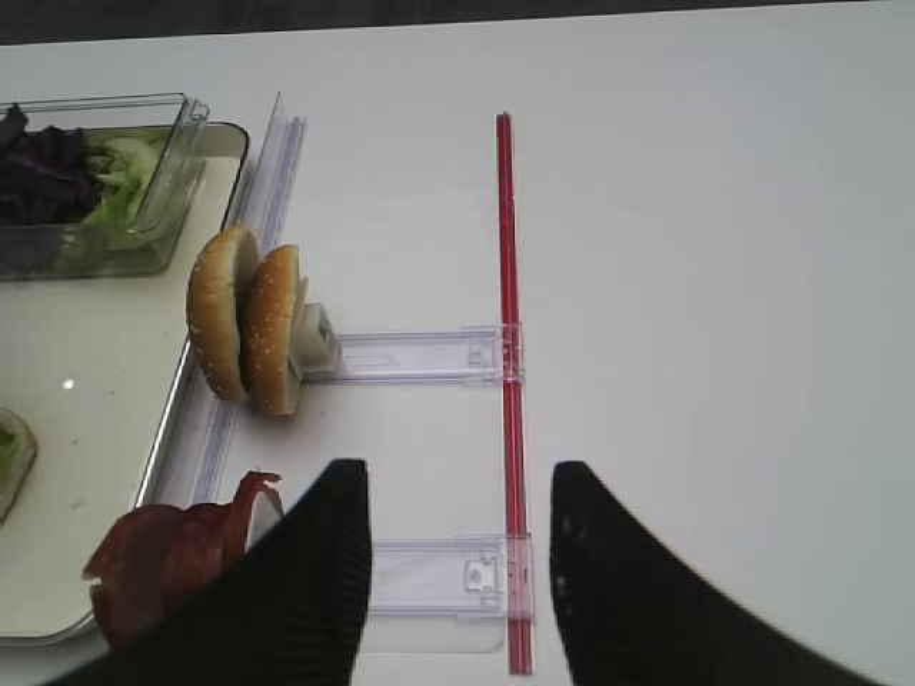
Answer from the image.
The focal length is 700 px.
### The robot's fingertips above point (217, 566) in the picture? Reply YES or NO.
YES.

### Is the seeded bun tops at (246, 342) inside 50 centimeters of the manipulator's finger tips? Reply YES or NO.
YES.

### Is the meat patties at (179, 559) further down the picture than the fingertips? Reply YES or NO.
YES.

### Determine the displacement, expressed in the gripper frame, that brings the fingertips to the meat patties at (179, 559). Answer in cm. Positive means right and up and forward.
[-10.6, -11.4, 11.1]

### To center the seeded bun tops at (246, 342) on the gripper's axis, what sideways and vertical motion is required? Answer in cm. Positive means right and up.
[-10.2, -6.6]

